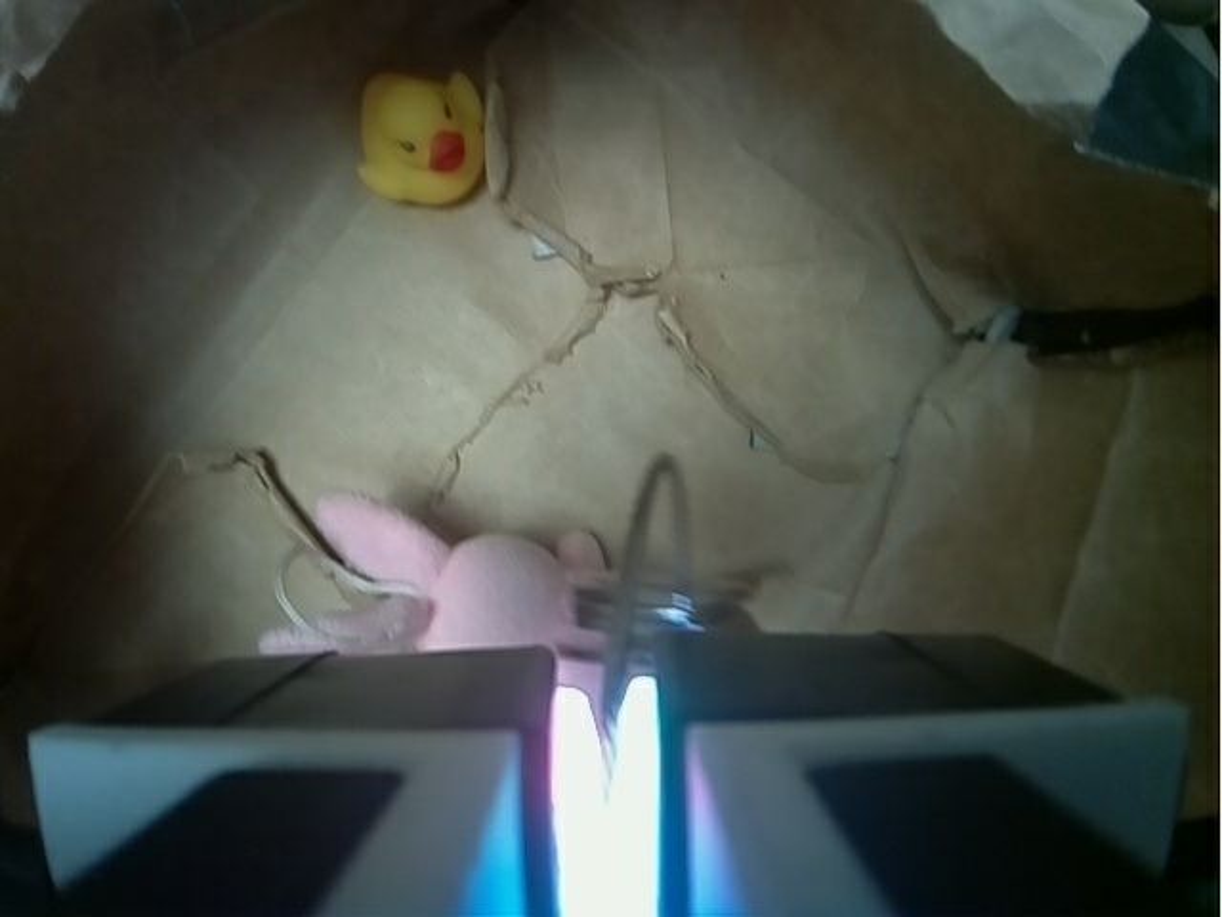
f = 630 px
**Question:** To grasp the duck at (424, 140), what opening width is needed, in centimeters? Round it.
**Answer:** 3cm

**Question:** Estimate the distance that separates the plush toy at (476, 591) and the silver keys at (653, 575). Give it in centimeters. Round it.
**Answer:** 6cm

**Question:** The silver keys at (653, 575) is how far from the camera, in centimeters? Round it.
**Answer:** 17cm

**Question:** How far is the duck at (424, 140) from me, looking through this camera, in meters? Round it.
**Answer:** 0.15m

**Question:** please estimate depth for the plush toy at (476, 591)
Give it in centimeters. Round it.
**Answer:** 13cm

